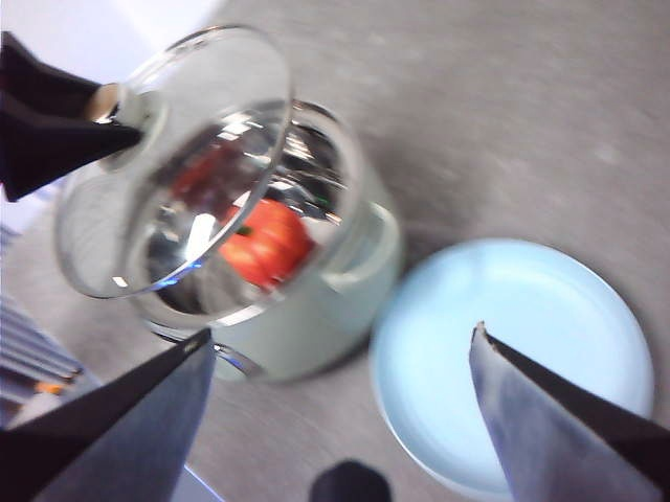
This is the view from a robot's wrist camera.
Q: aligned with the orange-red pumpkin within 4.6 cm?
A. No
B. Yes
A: A
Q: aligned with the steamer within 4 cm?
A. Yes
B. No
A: B
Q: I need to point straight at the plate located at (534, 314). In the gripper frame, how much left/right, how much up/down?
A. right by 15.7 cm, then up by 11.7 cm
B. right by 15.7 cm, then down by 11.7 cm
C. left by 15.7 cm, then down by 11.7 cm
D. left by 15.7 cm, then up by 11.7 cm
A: B
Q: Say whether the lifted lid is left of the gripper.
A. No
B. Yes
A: B
